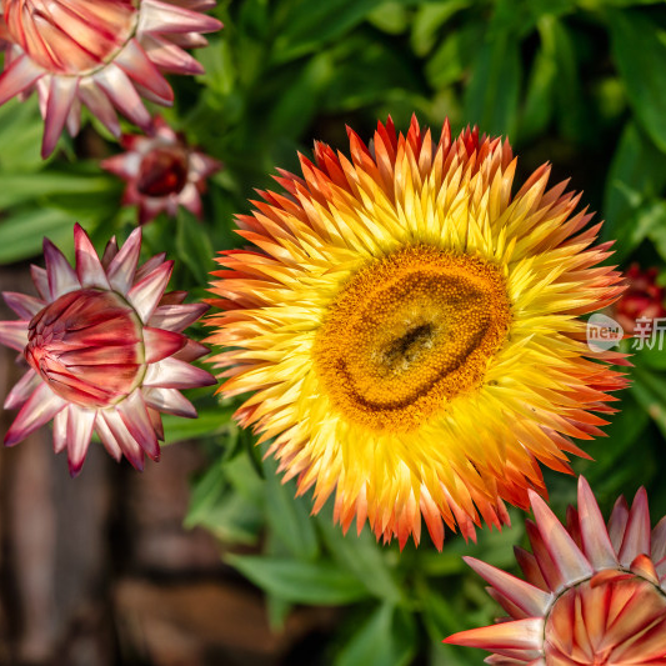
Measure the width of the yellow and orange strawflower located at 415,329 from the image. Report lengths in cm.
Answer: I'd say 4.9cm.
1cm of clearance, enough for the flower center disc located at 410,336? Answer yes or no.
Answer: No.
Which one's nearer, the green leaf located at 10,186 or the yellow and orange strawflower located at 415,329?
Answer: That's the yellow and orange strawflower.
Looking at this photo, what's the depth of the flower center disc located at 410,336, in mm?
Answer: Its depth is about 145mm.
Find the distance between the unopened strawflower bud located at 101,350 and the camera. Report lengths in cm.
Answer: Looks like 12.9cm.
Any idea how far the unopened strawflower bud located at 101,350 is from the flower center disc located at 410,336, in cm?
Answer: Around 3.9cm.
